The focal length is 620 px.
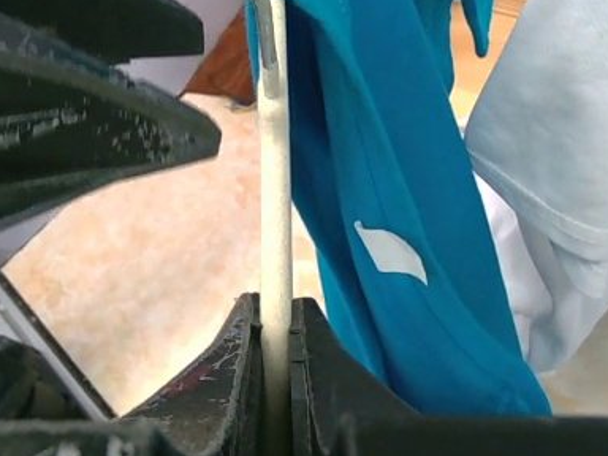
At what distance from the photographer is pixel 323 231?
19.5cm

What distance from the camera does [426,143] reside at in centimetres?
20.3

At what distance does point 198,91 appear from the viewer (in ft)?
2.757

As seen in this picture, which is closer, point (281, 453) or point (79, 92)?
point (281, 453)

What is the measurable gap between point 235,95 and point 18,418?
0.445 m

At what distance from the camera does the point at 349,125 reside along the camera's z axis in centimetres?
17.4

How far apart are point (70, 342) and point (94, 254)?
0.114 m

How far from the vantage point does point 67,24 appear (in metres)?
0.176

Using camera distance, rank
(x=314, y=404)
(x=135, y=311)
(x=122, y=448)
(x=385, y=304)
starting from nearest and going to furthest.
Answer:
1. (x=122, y=448)
2. (x=314, y=404)
3. (x=385, y=304)
4. (x=135, y=311)

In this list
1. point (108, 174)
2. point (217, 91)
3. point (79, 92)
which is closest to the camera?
point (79, 92)

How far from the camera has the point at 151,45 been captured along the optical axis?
18.8 centimetres

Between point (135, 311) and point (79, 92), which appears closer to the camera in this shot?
point (79, 92)

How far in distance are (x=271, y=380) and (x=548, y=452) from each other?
0.069m

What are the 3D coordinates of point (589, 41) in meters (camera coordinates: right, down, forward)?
(0.085, -0.056, 0.185)

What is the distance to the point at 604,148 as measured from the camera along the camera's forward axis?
8.17 inches

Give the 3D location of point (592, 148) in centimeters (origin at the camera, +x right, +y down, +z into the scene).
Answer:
(9.7, -2.7, 20.8)

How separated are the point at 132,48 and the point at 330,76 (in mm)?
64

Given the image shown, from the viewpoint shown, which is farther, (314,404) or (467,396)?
(467,396)

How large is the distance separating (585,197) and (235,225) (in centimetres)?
49.5

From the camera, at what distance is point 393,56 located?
19.0 cm

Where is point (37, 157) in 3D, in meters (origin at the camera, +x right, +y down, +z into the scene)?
(-0.061, -0.016, 0.141)

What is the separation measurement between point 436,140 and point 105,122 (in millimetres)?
109

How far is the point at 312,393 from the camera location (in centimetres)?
8.7
